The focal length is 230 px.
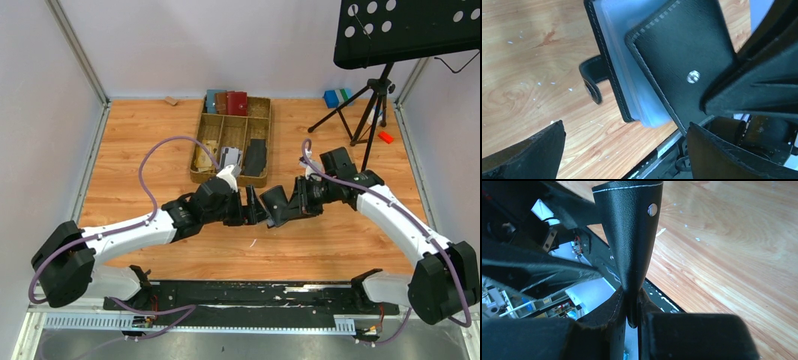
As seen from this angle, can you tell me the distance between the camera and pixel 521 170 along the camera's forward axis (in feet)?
0.275

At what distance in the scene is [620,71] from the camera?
0.153 m

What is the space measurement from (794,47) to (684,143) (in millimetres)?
293

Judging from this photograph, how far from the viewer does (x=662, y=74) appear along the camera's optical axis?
0.138m

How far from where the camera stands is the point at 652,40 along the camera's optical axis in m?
0.125

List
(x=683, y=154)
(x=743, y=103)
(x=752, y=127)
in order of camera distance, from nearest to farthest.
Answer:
1. (x=743, y=103)
2. (x=752, y=127)
3. (x=683, y=154)

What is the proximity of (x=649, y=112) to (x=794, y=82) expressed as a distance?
0.323 feet

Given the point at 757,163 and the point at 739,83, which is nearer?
the point at 757,163

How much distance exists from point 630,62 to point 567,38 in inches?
4.78

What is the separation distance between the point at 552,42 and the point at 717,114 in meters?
0.169

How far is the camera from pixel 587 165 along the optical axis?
269 millimetres

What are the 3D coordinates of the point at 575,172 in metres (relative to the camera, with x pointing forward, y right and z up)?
(0.257, -0.075, -0.097)

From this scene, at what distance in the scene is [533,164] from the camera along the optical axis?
0.095m

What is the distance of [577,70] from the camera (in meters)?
0.249

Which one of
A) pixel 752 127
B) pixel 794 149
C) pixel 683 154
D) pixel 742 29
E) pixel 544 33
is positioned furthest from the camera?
pixel 742 29

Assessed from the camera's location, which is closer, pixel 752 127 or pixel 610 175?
pixel 610 175

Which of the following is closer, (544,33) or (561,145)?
(561,145)

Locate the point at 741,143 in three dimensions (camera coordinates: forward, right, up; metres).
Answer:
(0.382, 0.168, -0.089)

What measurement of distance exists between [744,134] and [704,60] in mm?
297

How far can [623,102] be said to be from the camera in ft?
0.559

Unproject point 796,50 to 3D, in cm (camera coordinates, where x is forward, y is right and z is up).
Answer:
(14.6, 9.6, 2.4)

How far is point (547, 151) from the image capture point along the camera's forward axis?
113mm

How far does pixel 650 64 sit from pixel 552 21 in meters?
0.143
